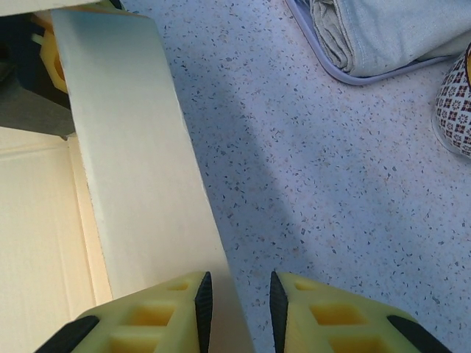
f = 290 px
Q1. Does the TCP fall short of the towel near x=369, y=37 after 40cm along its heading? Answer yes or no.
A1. no

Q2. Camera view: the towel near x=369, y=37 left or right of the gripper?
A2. To line up with the towel near x=369, y=37, the gripper must shift right.

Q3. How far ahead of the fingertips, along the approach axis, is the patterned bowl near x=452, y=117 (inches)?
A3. The patterned bowl near x=452, y=117 lies ahead of the gripper tips, along the gripper axis, by 6in.

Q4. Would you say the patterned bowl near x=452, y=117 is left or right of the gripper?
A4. To reach the patterned bowl near x=452, y=117, the hand has to go right.

